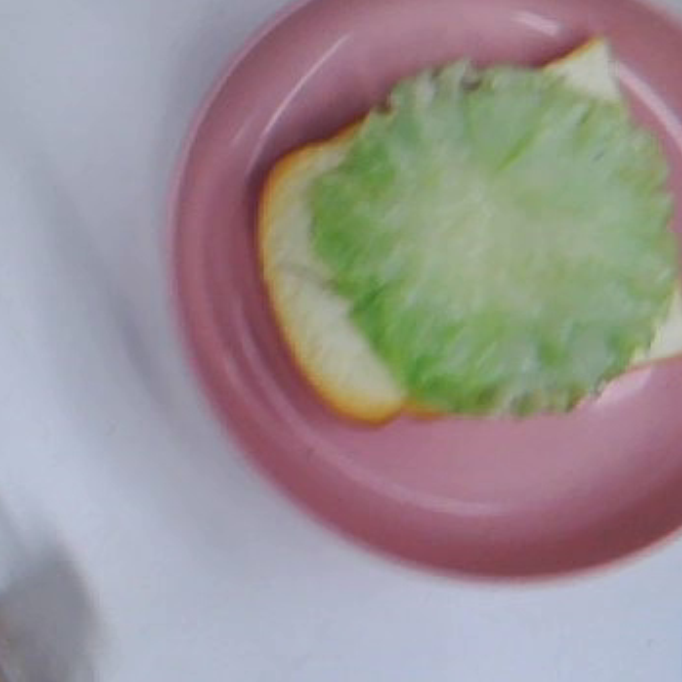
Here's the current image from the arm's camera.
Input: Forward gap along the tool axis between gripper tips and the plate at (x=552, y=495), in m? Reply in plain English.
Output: In the gripper's forward direction, the gap from the tips to the plate at (x=552, y=495) measures 0.183 m.
